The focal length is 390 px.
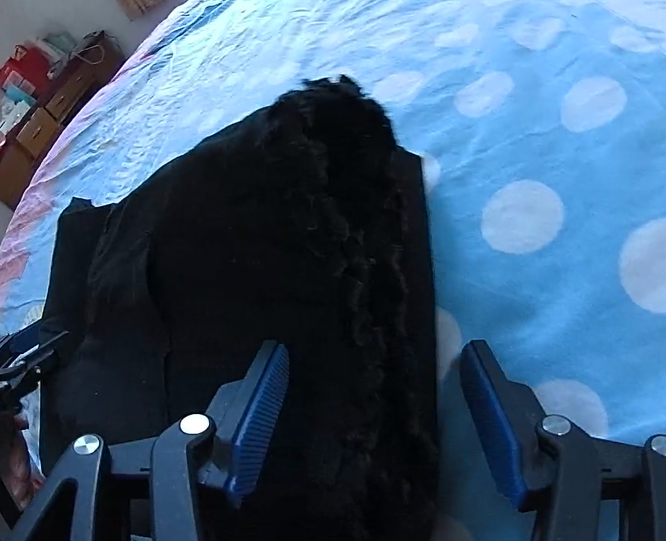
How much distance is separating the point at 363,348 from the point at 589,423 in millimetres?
67

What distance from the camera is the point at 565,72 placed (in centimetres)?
13.3

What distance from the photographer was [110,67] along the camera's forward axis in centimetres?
196.1

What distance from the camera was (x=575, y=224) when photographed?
106 mm

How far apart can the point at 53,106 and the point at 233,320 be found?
2299 mm

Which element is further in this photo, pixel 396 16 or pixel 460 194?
pixel 396 16

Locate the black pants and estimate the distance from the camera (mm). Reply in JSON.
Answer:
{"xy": [291, 267], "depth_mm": 125}

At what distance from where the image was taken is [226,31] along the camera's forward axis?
0.492m

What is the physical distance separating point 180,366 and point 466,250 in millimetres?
120

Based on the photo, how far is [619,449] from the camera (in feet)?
0.200

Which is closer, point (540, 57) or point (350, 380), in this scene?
point (350, 380)

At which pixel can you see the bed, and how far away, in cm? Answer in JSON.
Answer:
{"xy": [620, 127], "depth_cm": 10.5}

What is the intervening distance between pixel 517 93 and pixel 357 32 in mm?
181

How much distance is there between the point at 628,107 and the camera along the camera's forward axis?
0.344ft

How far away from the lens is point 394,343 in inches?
4.38

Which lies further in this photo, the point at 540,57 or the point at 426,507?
the point at 540,57

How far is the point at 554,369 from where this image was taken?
3.66 inches

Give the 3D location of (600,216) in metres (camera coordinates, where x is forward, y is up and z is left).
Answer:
(0.101, 0.016, -0.084)

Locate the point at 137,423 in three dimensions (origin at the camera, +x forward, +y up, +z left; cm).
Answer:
(15.0, -7.0, 8.9)
